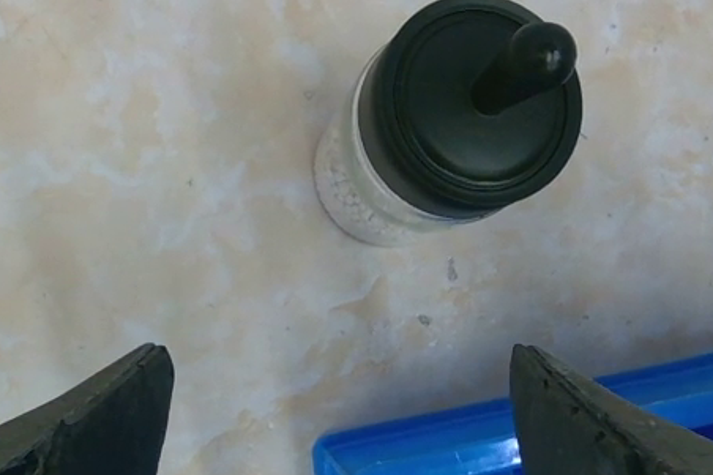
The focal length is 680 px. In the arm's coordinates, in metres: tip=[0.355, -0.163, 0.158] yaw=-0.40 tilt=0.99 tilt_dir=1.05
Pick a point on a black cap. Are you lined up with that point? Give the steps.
Black cap: at (462, 160)
Spot straight below the gripper: (274, 356)
Offset right in the picture ≈ 0.040 m
Offset up in the picture ≈ 0.055 m
Picture right, in the arm's axes = (cos(yaw), sin(yaw)) = (cos(-0.40), sin(-0.40)) = (0.921, -0.389)
Picture up, in the arm's axes = (-sin(yaw), cos(yaw)) = (0.389, 0.921)
Move = offset right · picture right + offset up · picture up = 0.040 · (0.921, -0.389) + 0.055 · (0.389, 0.921) = (0.058, 0.035) m
New position = tip + move = (0.355, -0.163) + (0.058, 0.035) = (0.413, -0.128) m
Length of the move = √(0.058² + 0.035²) = 0.068 m
Lined up (within 0.02 m)? 0.068 ≥ 0.02, so no
